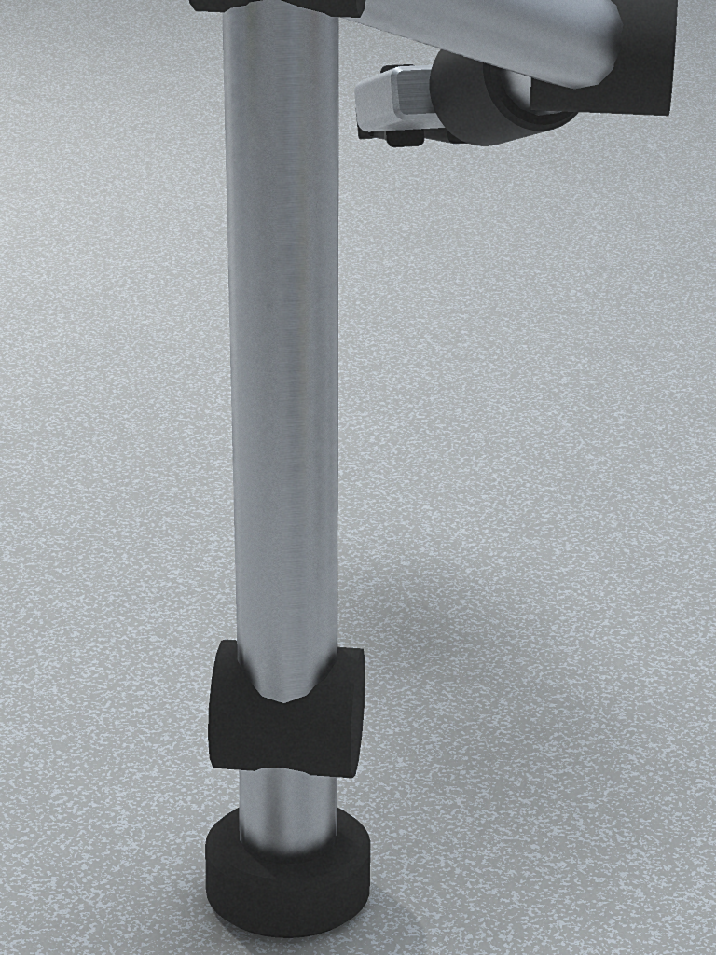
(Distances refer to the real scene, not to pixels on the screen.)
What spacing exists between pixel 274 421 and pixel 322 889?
252 mm

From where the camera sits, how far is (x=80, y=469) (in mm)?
1661

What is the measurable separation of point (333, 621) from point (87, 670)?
1.111 feet

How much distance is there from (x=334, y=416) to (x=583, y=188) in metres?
1.372

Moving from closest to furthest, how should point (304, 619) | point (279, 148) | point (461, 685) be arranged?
point (279, 148)
point (304, 619)
point (461, 685)

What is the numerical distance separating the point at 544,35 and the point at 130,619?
543 mm

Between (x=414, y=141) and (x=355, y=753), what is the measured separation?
15.67 inches

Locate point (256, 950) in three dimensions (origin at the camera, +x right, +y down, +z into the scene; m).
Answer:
(-0.050, 0.236, 1.117)

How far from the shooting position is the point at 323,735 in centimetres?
108.6

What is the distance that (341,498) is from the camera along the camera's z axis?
162.1cm

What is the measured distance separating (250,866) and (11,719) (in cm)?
25.6

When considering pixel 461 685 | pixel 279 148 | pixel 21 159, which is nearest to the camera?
pixel 279 148

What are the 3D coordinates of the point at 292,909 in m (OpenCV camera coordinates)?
(-0.033, 0.215, 1.116)

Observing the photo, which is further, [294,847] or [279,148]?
[294,847]

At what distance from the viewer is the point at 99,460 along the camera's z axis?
5.505 ft

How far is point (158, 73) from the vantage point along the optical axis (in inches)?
109.86

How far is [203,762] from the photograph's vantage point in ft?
4.206

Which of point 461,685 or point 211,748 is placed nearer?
point 211,748

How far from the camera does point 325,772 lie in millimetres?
1103

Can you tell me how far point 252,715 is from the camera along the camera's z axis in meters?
1.088

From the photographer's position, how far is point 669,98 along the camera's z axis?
1.116 meters

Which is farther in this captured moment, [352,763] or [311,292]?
[352,763]

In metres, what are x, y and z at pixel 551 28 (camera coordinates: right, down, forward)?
(0.091, -0.212, 1.056)
